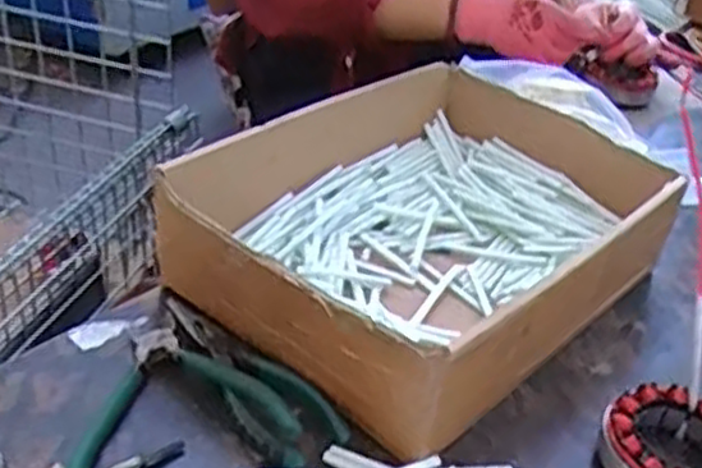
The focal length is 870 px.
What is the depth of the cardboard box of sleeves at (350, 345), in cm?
63.5
